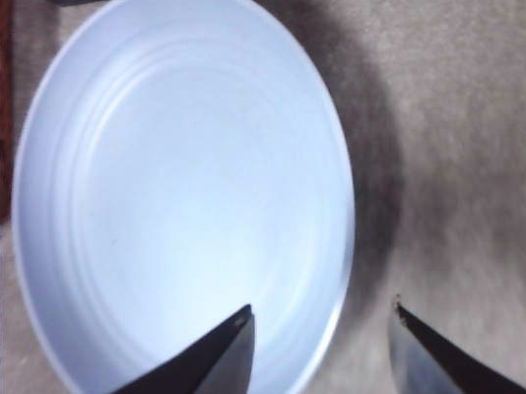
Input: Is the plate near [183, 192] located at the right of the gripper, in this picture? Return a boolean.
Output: false
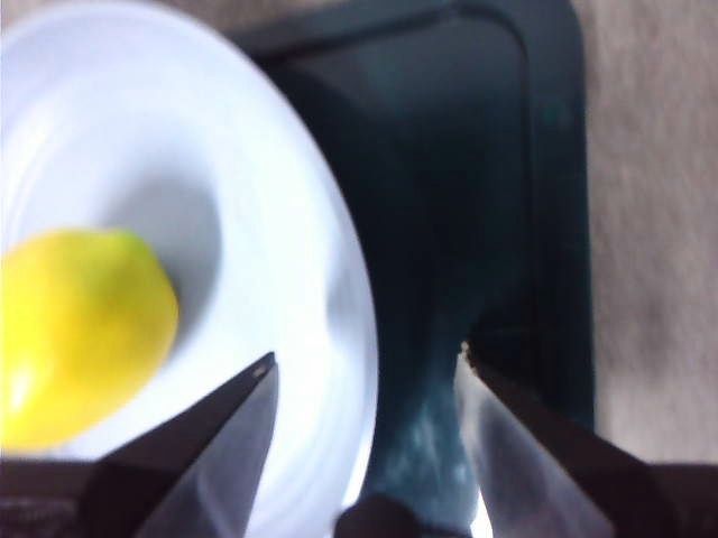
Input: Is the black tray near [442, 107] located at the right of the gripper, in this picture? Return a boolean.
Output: true
